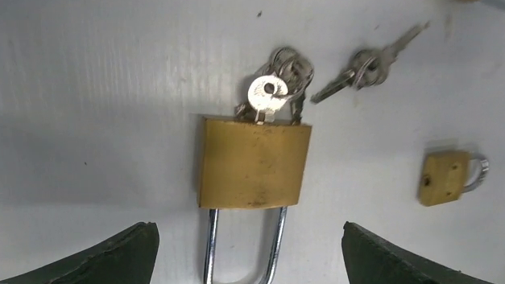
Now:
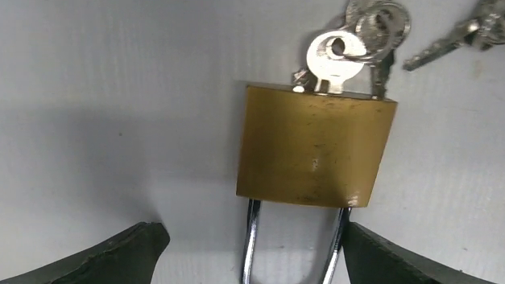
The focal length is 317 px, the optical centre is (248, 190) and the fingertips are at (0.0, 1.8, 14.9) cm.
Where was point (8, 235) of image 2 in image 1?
out of view
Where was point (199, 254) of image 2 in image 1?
[161, 264]
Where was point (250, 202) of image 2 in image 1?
[210, 211]
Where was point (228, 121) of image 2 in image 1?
[186, 146]
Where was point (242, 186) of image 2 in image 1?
[203, 199]
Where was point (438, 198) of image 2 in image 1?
[340, 192]
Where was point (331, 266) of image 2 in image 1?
[275, 257]
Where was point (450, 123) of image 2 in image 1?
[343, 139]
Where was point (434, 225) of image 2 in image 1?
[340, 213]
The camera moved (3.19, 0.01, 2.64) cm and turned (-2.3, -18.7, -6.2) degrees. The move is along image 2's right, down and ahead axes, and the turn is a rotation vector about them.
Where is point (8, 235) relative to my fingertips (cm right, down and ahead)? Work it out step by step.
In image 1: out of view, so can't triangulate
Depth by eye ≈ 15.3 cm
Right of the camera ≈ -11.8 cm
Down from the camera ≈ 2.2 cm
From the fingertips = (right, down, depth) - fingertips = (-11.8, 2.2, 15.3) - (0.0, 1.8, 14.9) = (-11.8, 0.4, 0.4) cm
Between the fingers? no
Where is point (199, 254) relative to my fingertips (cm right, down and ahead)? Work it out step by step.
In image 1: (161, 264)
Lens distortion: small
With the camera's turn undone = (161, 264) rotated by (2.3, 18.7, 6.2) degrees = (260, 244)
Parallax in x = 260 - 199 = 61 px
Pixels from centre = 260 - 248 = 12 px
Depth = (focal length * move right - pixels from centre * move ahead) / parallax = (317 * 3.19 - 12 * 2.64) / 61 = (1011.23 - 31.68) / 61 = 979.55 / 61 = 16.1 cm
Right of the camera = (x - centre x) * depth / focal length = (199 - 248) * 16.1 / 317 = -2.5 cm
Down from the camera = (y - centre y) * depth / focal length = (254 - 190) * 16.1 / 317 = 3.3 cm
From the fingertips = (right, down, depth) - fingertips = (-2.5, 3.3, 16.1) - (0.0, 1.8, 14.9) = (-2.5, 1.5, 1.2) cm
Between the fingers? maybe
